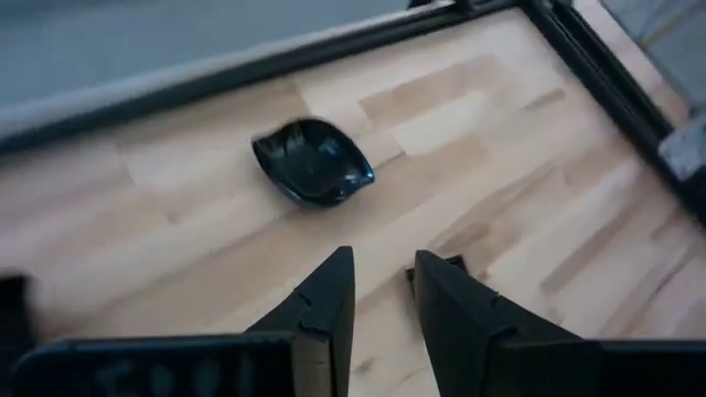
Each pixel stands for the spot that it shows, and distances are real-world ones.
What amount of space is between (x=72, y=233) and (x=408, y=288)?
27.5 centimetres

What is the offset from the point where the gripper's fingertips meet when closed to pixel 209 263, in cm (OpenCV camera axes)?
(-12.8, 3.0, 17.7)

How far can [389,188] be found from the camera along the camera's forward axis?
0.359 meters

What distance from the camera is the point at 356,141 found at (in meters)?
0.368

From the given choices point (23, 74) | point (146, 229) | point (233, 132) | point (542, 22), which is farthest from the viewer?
point (23, 74)

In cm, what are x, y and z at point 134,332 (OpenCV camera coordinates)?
(-16.1, 9.5, 25.6)

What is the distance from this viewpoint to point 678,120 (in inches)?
21.20

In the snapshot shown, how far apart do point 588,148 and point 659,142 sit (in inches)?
4.50

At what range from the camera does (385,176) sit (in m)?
0.363

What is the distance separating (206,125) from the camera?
32.8 cm

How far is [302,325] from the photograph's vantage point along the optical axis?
0.203 feet

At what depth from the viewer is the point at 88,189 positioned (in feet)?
0.921

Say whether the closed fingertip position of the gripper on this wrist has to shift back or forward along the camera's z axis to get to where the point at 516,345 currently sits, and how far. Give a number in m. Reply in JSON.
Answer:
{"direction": "back", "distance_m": 0.055}

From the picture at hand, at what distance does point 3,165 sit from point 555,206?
0.520 metres

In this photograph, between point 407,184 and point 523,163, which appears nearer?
point 407,184

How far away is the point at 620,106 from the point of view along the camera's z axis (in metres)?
0.491

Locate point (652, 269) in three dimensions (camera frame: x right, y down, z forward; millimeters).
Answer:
(351, 81, 419)

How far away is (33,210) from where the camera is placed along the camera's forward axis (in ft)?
0.870

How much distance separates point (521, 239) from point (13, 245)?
44.2cm

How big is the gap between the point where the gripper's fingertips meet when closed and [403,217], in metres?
0.245

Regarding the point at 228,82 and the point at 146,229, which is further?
the point at 228,82

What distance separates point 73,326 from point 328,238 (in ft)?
0.644

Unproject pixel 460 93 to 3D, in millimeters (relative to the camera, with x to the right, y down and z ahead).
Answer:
(127, -132, 434)

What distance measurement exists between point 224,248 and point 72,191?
12.4 cm

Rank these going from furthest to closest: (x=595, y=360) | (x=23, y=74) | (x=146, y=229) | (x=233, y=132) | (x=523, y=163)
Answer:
1. (x=23, y=74)
2. (x=523, y=163)
3. (x=233, y=132)
4. (x=146, y=229)
5. (x=595, y=360)

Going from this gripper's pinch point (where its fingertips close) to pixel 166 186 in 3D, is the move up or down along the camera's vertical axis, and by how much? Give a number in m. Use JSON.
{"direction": "up", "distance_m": 0.031}

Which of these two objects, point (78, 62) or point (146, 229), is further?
point (78, 62)
